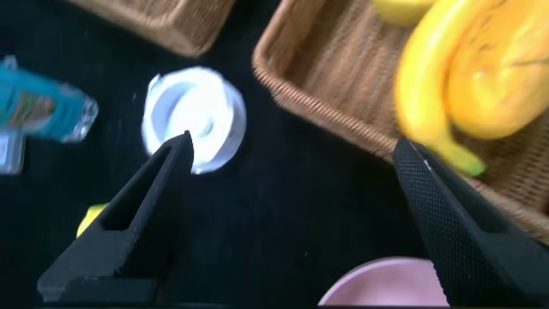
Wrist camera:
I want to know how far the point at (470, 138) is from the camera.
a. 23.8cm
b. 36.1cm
a

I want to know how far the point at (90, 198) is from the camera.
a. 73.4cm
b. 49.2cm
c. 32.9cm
c

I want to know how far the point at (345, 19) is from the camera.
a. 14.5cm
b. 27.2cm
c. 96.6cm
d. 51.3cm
b

